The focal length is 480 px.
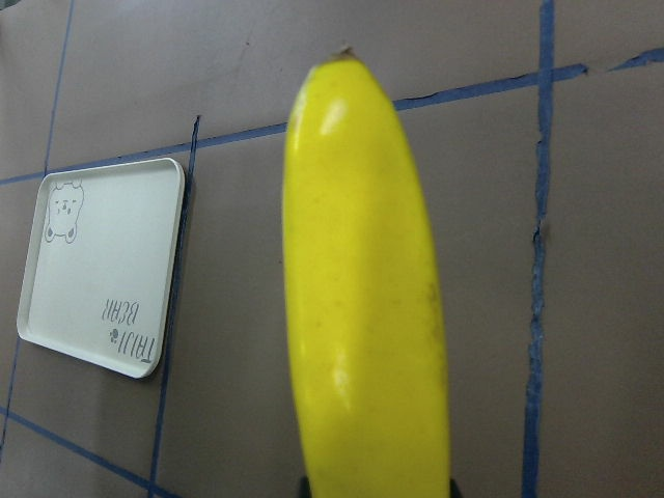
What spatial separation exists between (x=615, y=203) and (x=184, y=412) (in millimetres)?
458

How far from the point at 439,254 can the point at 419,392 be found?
10.71 inches

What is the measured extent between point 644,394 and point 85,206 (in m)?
0.719

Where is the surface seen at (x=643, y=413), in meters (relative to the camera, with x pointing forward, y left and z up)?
(0.286, -0.186, -0.100)

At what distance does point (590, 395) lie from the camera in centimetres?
30.3

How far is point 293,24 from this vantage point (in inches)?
20.13

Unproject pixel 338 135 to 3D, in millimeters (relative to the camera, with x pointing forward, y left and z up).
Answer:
(121, -1, 28)

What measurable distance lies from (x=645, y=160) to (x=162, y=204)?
50.7 centimetres

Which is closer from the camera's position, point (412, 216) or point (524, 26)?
point (412, 216)

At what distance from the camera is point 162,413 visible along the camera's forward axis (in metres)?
0.547

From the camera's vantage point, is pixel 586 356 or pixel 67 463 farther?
pixel 67 463

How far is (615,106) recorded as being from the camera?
318mm

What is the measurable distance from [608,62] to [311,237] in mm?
307

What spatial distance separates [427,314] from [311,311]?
2.8 cm

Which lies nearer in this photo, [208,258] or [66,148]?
[208,258]

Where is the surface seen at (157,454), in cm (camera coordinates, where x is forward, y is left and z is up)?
(54.1, 19.9, -23.4)

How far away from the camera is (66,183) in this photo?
30.04 inches

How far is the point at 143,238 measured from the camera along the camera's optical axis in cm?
61.3

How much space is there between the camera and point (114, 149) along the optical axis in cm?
69.3

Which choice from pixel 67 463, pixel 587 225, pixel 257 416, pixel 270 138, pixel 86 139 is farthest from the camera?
pixel 86 139

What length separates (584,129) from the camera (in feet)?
1.076

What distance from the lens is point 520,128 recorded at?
13.92 inches

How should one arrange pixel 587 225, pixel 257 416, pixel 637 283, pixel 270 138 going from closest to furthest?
1. pixel 637 283
2. pixel 587 225
3. pixel 257 416
4. pixel 270 138
